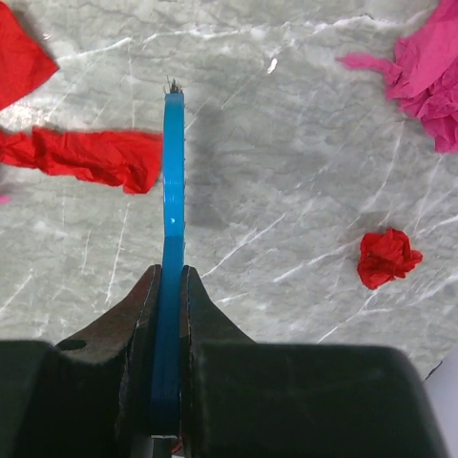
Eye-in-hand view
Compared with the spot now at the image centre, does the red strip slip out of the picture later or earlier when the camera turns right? earlier
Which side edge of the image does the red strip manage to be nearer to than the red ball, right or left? left
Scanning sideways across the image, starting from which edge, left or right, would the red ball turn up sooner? right
